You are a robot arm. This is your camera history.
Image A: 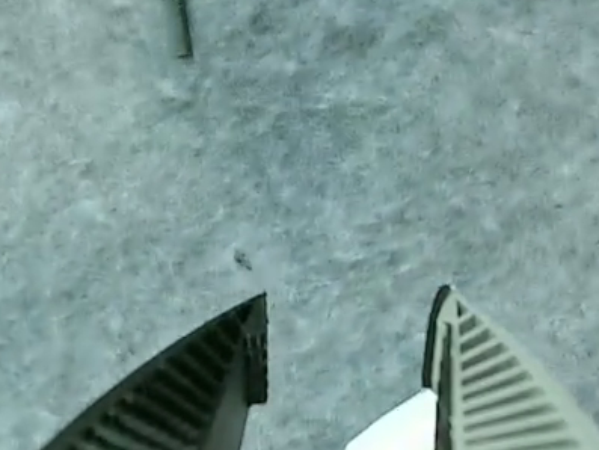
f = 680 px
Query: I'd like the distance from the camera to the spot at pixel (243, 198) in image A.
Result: 19.9cm
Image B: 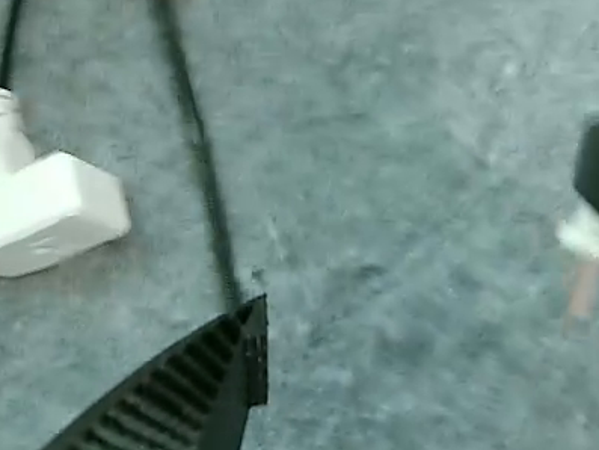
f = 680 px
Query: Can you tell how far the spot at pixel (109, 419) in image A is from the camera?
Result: 9.6cm
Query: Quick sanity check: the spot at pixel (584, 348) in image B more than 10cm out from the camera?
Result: yes
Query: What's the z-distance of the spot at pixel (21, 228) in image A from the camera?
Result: 20.6cm
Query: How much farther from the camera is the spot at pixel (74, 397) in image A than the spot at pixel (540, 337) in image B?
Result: 3.1cm
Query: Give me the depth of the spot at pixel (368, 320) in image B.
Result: 19.1cm
